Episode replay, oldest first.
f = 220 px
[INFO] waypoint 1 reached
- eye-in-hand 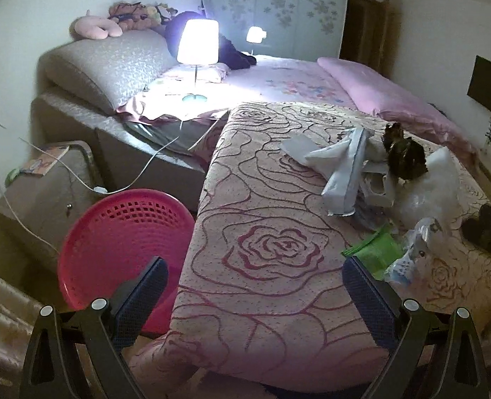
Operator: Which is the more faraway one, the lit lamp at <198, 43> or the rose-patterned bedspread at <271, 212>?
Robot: The lit lamp
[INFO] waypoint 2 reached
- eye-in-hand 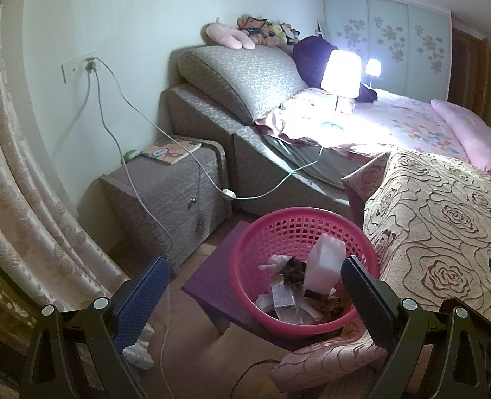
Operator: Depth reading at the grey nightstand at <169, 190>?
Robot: 766 mm
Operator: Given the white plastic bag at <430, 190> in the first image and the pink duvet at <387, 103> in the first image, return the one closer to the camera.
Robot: The white plastic bag
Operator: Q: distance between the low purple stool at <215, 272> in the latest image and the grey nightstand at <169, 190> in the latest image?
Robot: 403 mm
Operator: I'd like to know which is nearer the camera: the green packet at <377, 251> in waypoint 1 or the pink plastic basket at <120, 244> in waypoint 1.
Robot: The green packet
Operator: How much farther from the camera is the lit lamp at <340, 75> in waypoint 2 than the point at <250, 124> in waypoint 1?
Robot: 360 mm
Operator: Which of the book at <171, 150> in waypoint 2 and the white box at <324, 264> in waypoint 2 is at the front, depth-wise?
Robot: The white box
